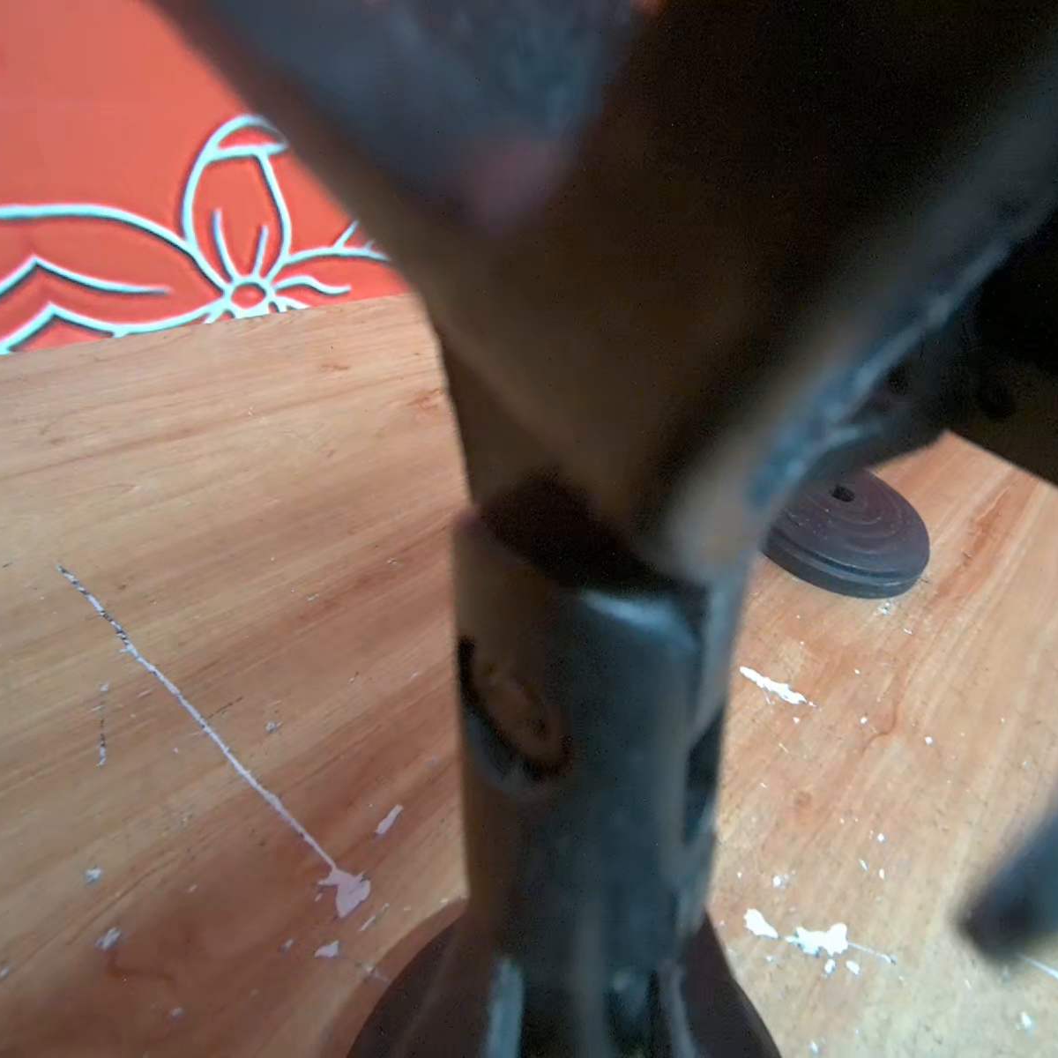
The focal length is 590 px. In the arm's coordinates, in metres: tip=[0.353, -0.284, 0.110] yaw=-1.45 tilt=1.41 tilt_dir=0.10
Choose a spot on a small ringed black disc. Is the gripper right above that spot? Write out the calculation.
Small ringed black disc: at (849, 540)
Spot straight below the gripper: (525, 1046)
Gap right in the picture ≈ 0.155 m
Gap up in the picture ≈ 0.199 m
Picture right, in the arm's axes = (cos(yaw), sin(yaw)) = (cos(-1.45), sin(-1.45)) = (0.121, -0.993)
Picture up, in the arm's axes = (-sin(yaw), cos(yaw)) = (0.993, 0.121)
Move = gap right · picture right + gap up · picture up = 0.155 · (0.121, -0.993) + 0.199 · (0.993, 0.121) = (0.216, -0.130) m
Target = tip + move = (0.353, -0.284) + (0.216, -0.130) = (0.569, -0.414) m
Distance to move = √(0.216² + (-0.130)²) = 0.252 m
Lined up (within 0.02 m)? 0.252 ≥ 0.02, so no
